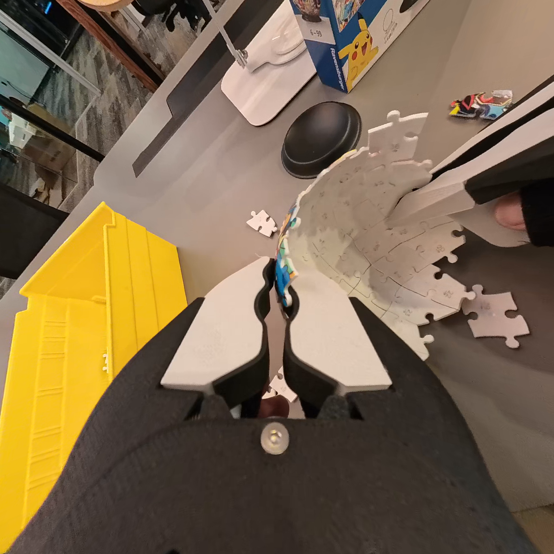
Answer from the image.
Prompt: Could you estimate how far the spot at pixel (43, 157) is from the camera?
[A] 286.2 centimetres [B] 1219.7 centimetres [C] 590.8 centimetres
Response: A

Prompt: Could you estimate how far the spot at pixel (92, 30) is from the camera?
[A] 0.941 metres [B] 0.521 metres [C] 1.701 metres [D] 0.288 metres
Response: C

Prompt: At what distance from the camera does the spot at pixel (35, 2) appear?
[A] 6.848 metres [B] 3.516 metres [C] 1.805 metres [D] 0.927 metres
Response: B

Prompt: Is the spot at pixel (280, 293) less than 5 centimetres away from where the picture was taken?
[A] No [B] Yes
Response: A

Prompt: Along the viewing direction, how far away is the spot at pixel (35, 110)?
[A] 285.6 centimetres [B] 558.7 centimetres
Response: A

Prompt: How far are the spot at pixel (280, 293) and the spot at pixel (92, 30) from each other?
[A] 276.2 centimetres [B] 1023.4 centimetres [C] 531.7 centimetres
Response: A

